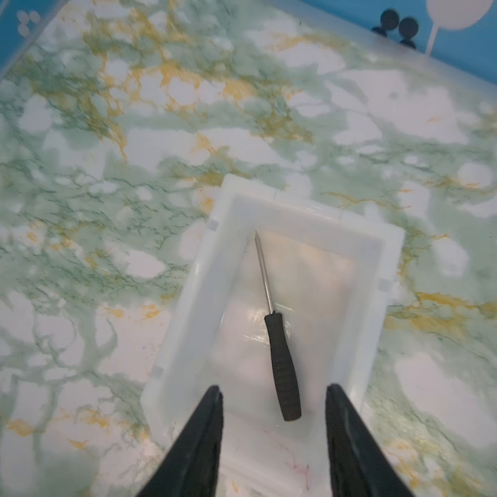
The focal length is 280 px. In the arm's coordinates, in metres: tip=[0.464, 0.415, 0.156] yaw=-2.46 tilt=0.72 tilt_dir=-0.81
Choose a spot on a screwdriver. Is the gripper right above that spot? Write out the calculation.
Screwdriver: pixel (284, 375)
Going straight down, the gripper lands at: (271, 351)
Gap right in the image ≈ 0.009 m
Gap up in the image ≈ -0.015 m
Image right, in the arm's axes = (cos(yaw), sin(yaw)) = (cos(-2.46), sin(-2.46)) = (-0.777, -0.630)
Image up, in the arm's axes = (-sin(yaw), cos(yaw)) = (0.630, -0.777)
Move = gap right * image right + gap up * image up = 0.009 * (-0.777, -0.630) + (-0.015) * (0.630, -0.777) = (-0.016, 0.006) m
Target = tip + move = (0.464, 0.415) + (-0.016, 0.006) = (0.448, 0.421) m
Distance to move = sqrt((-0.016)^2 + 0.006^2) = 0.017 m
Lined up (within 0.02 m)? 0.017 < 0.02, so yes
